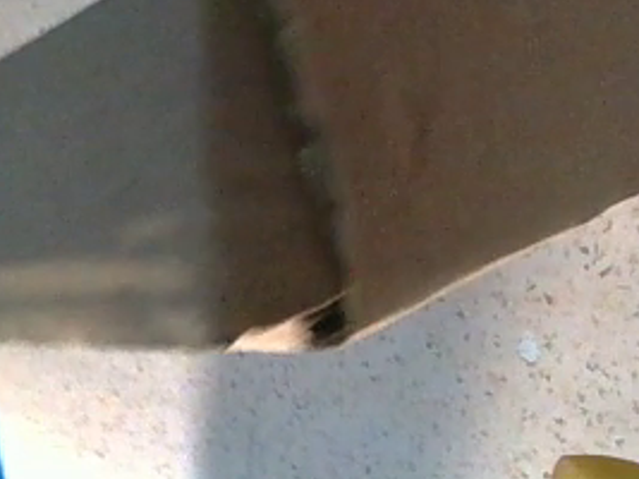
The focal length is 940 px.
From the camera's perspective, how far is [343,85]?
112mm

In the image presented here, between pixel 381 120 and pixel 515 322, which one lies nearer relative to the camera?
pixel 381 120

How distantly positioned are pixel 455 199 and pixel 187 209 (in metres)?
0.036

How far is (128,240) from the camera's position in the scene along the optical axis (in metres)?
0.123

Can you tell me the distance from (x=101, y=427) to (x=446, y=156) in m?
0.447

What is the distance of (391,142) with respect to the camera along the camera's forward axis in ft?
0.384

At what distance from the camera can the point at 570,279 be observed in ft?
0.920

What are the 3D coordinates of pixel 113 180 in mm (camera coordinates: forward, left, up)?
(125, 28, 8)

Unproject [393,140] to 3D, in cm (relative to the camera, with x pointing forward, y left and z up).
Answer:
(11.7, -0.9, 1.2)

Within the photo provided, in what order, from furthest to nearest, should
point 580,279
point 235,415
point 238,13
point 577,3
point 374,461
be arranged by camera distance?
point 235,415, point 374,461, point 580,279, point 577,3, point 238,13

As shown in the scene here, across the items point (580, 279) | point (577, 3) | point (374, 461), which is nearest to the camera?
point (577, 3)

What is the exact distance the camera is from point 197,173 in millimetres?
109

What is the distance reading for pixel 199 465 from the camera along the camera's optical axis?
1.511 feet

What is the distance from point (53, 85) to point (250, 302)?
0.174 ft

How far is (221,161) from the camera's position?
108mm

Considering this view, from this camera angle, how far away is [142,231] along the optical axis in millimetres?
120

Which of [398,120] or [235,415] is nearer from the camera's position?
[398,120]

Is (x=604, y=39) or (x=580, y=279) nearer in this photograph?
(x=604, y=39)

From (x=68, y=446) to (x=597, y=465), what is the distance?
52.7 cm

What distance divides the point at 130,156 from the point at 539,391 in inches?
8.26

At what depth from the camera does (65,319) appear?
5.63 inches

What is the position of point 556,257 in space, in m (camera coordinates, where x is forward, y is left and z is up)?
(0.282, -0.069, -0.005)

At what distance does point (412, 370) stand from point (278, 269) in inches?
9.28
